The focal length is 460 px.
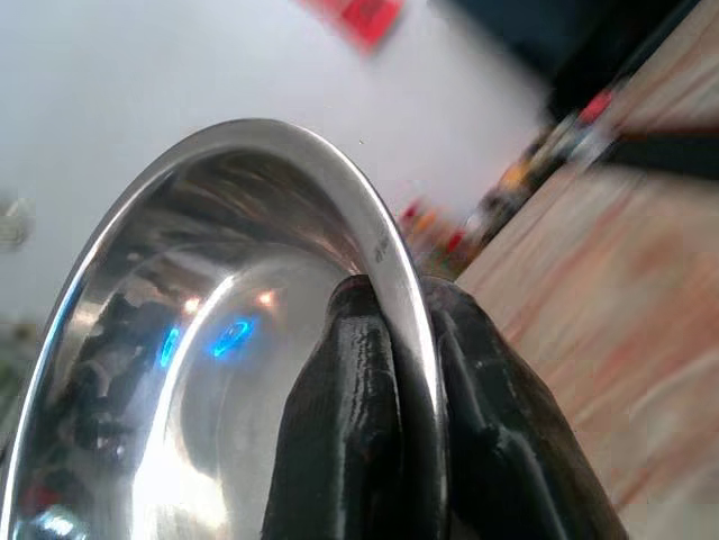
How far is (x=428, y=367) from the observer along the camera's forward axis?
6.6 centimetres

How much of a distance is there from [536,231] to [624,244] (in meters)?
0.37

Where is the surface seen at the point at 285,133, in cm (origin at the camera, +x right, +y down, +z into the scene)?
(-1.7, -3.1, 10.6)

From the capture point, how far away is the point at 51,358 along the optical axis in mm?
166

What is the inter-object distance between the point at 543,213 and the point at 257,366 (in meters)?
0.92

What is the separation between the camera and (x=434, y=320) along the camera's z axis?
0.236 feet

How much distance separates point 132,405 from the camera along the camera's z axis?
173 millimetres

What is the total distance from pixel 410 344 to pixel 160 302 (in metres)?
0.14

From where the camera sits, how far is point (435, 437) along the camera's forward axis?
0.204 ft

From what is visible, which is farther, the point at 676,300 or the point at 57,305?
the point at 676,300

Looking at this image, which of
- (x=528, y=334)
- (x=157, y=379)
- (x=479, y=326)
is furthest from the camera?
(x=528, y=334)

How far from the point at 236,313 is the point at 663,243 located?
496mm

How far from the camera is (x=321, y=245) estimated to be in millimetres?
131

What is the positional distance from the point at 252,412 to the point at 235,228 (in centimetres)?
6.2

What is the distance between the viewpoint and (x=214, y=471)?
6.13 inches

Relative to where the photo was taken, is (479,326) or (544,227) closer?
(479,326)

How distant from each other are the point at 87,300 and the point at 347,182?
0.13m

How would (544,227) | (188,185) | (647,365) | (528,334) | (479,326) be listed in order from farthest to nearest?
(544,227) > (528,334) > (647,365) > (188,185) > (479,326)

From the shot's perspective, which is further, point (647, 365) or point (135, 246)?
point (647, 365)

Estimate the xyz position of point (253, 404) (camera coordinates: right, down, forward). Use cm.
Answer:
(-3.6, 4.6, 15.1)

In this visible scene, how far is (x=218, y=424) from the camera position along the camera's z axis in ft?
0.53

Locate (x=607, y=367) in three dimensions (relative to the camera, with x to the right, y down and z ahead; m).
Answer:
(0.236, 0.097, 0.434)

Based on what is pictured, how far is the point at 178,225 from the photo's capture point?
16.0cm
